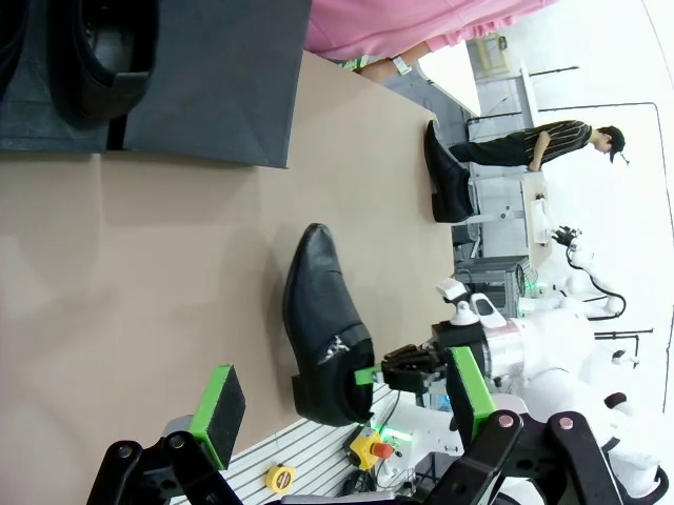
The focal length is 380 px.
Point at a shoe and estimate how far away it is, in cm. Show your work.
Pixel: (329, 336)
Opposite edges: (313, 224), (340, 425)
Size in pixels = √((340 - 313)² + (425 - 224)²) = 203 px
True size ≈ 26.8 cm
Depth = focal length · true size / size in pixels = 380 · 26.8 / 203 = 50.2 cm
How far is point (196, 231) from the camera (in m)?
0.432
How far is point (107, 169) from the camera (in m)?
0.343
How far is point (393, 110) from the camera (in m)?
0.818
